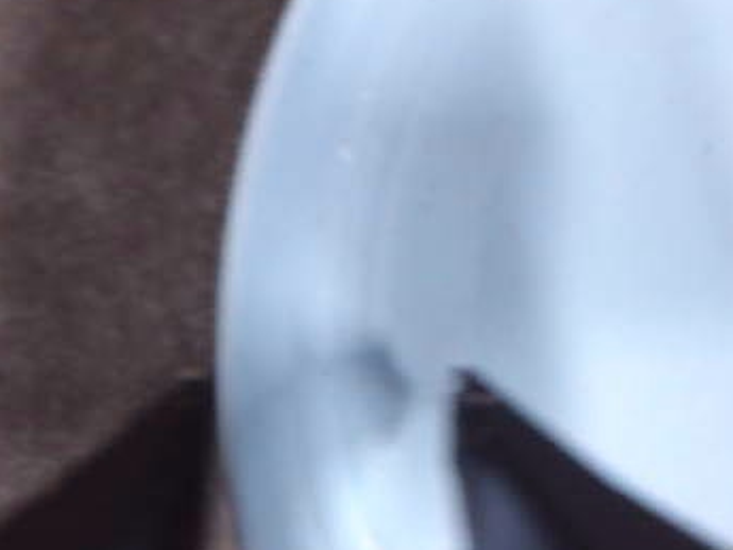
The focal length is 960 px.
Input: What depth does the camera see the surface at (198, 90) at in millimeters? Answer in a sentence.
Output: From the lens, the surface at (198, 90) is about 134 millimeters away.
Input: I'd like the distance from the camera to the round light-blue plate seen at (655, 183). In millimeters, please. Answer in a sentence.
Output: The round light-blue plate seen at (655, 183) lies at roughly 143 millimeters from the camera.
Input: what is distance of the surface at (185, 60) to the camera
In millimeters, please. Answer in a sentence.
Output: The range from the camera to the surface at (185, 60) is 134 millimeters.
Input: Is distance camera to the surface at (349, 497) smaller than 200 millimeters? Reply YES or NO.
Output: YES.
